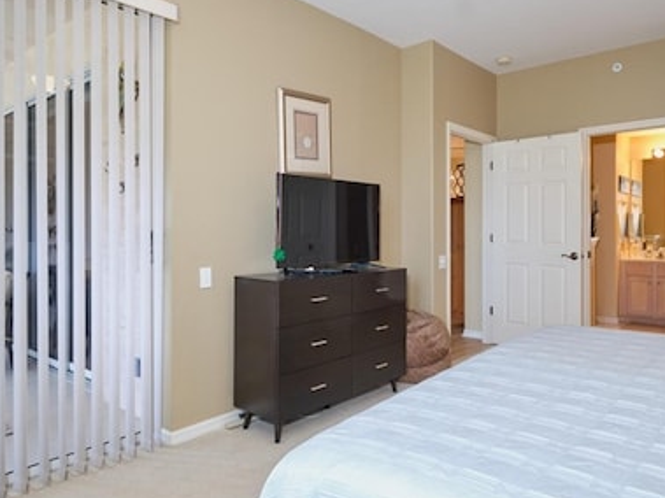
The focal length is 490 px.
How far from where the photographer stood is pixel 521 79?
489 cm

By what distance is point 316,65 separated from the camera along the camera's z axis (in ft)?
11.6

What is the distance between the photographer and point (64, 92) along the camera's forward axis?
2423mm

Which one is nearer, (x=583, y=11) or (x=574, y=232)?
(x=583, y=11)

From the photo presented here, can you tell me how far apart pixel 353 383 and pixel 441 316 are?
4.95 feet

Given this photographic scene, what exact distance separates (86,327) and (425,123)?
3004 millimetres

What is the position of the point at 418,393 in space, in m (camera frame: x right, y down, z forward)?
(0.27, 0.43, 1.47)

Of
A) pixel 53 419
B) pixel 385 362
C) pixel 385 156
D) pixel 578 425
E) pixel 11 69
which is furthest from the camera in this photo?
pixel 385 156

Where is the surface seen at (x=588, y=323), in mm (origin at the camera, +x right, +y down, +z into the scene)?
(2442, 702, 4456)

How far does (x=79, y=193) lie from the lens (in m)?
2.46

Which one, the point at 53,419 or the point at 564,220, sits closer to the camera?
the point at 53,419

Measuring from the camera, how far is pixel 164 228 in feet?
9.15

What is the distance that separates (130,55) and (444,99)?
2.72 meters

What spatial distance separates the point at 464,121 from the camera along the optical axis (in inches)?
180

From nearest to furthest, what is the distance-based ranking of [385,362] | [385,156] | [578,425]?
[578,425] → [385,362] → [385,156]

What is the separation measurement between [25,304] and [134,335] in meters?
0.53

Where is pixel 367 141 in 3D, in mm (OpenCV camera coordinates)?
(308, -902, 3997)

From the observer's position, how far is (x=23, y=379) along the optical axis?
7.86 feet

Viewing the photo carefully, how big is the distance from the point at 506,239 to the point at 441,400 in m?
3.91

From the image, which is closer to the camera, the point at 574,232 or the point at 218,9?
the point at 218,9

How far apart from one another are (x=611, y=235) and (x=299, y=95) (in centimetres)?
450

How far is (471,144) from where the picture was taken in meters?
5.23

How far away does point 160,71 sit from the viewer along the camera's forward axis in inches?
107
